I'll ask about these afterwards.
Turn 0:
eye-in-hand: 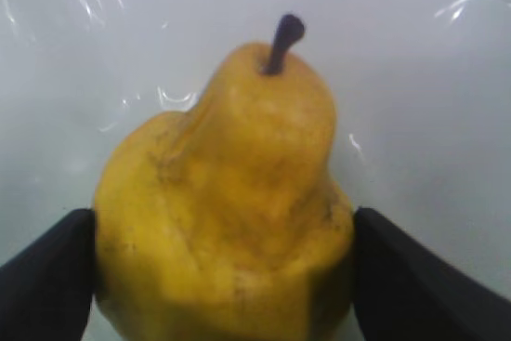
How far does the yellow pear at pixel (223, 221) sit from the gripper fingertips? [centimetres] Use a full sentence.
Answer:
Distance from the claw tips to the yellow pear at pixel (223, 221) is estimated at 3.5 cm.
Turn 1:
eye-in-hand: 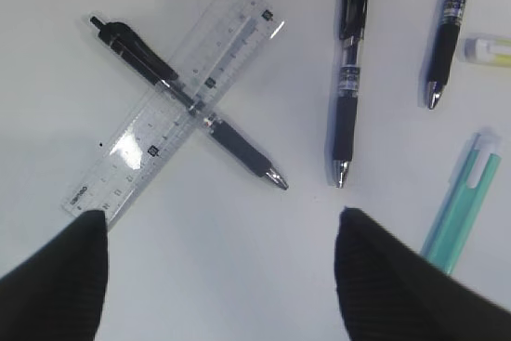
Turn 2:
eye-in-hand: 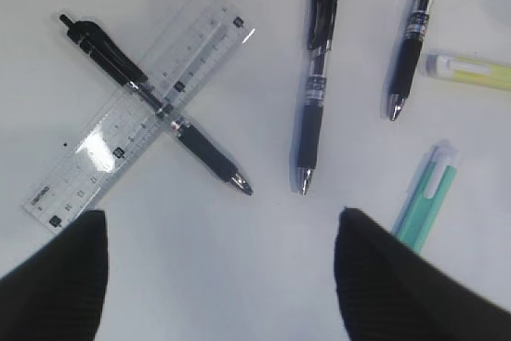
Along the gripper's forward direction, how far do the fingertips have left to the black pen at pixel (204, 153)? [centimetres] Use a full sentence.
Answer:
For the fingertips to be even with the black pen at pixel (204, 153), the arm must advance 13.7 cm.
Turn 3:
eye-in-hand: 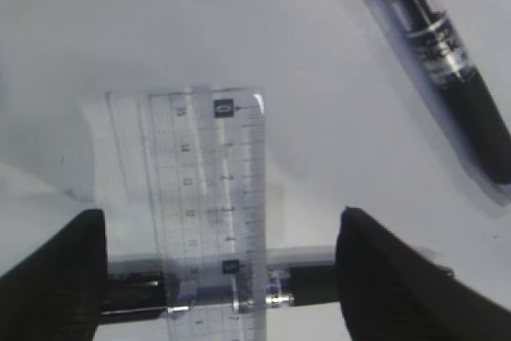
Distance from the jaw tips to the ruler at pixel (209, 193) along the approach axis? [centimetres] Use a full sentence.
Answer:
Moving straight along its axis, the tool tip reaches the level of the ruler at pixel (209, 193) after 2.3 cm.
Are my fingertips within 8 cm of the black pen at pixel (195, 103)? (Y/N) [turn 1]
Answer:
N
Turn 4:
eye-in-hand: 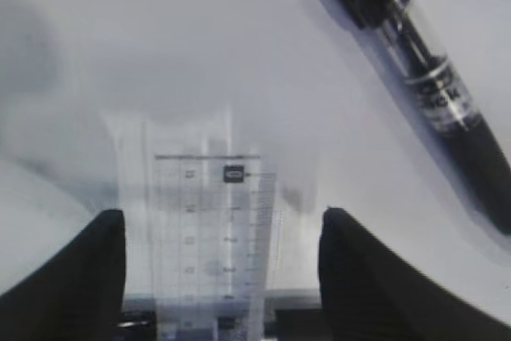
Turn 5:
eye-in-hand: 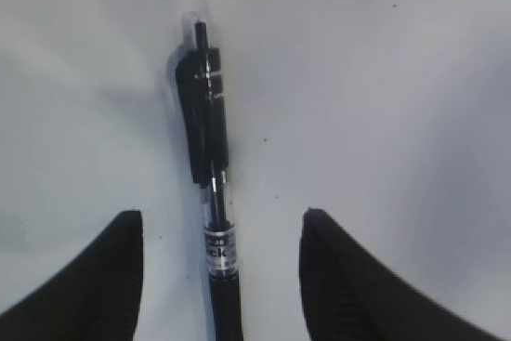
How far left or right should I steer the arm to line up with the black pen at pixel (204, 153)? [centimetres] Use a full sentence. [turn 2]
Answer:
The lateral shift required before the jaws line up with the black pen at pixel (204, 153) is 0.9 cm to the left.
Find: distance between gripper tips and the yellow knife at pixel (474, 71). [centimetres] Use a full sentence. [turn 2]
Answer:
From the fingertips, the distance to the yellow knife at pixel (474, 71) comes to 25.3 cm.
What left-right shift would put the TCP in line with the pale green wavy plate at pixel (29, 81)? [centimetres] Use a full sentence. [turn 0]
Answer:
Relative to the jaws, the side-to-side position of the pale green wavy plate at pixel (29, 81) is 6.8 cm to the left.
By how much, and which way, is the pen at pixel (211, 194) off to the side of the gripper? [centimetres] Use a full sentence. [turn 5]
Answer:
The lateral move that lines the hand up with the pen at pixel (211, 194) is 0.4 cm to the left.
